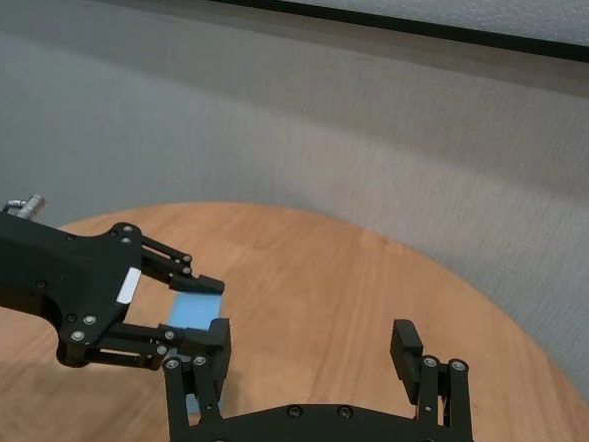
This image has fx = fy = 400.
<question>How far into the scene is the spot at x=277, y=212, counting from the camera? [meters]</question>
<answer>0.537 m or so.</answer>
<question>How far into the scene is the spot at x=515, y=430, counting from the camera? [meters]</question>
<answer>0.296 m or so.</answer>
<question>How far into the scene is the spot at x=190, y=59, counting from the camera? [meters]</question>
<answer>0.566 m or so.</answer>
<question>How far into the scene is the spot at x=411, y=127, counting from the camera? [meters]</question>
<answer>0.440 m or so.</answer>
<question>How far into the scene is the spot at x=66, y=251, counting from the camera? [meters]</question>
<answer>0.218 m or so.</answer>
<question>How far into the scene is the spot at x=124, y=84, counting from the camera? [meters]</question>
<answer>0.662 m or so.</answer>
